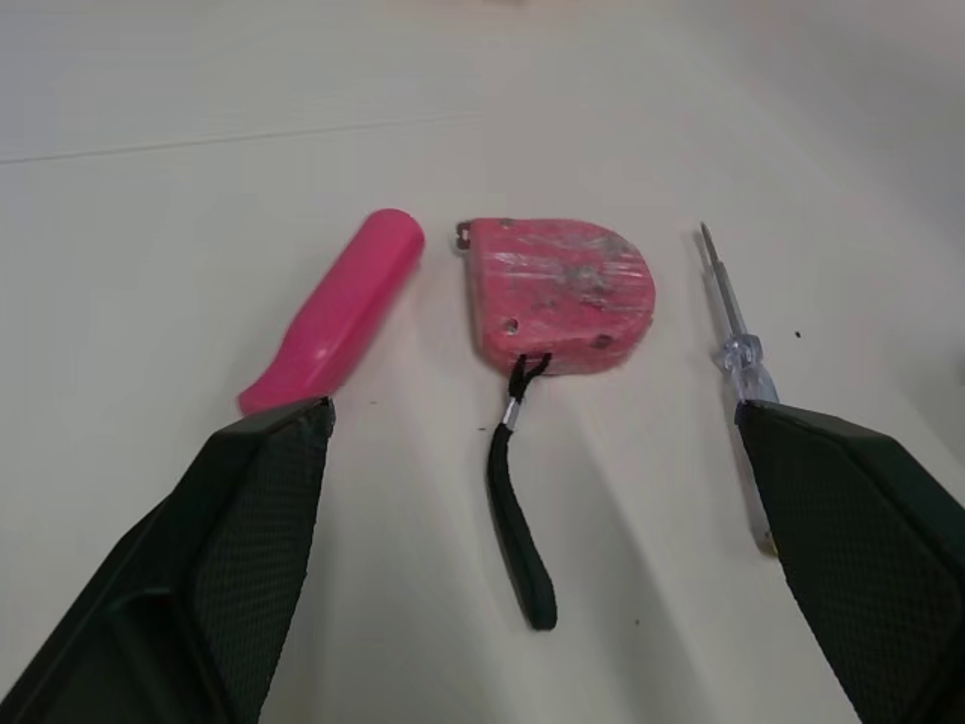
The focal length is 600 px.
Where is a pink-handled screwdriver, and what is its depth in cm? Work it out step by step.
Location: (338, 312)
Endpoints: (307, 301), (370, 345)
Size in pixels = sqrt((370 - 307)^2 + (345 - 301)^2) = 77 px
Actual size ≈ 2.1 cm
Distance from the camera = focal length * actual size / size in pixels = 600 * 2.1 / 77 = 16.4 cm
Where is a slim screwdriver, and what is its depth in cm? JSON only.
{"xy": [735, 325], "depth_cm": 18.8}
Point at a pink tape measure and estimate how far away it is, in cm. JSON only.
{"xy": [561, 293], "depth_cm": 17.9}
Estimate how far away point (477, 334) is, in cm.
18.4
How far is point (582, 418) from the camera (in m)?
0.165
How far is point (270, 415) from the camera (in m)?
0.088
